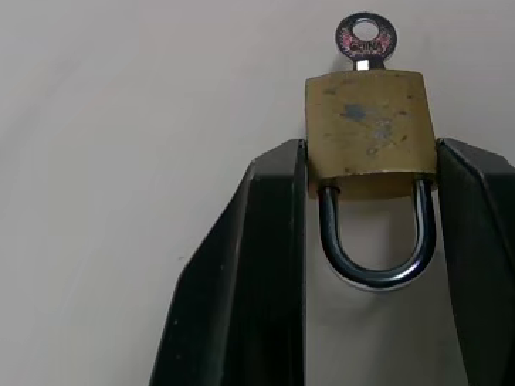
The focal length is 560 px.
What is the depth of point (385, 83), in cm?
10.0
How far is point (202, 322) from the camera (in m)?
0.062
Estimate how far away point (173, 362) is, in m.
0.058
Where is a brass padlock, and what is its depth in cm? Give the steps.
Location: (372, 151)
Edges: (308, 154), (434, 148)
Apparent size = √((434 - 308)² + (154 - 148)²) = 126 px
Real size ≈ 2.1 cm
Distance = focal length · real size / apparent size = 560 · 2.1 / 126 = 9.3 cm
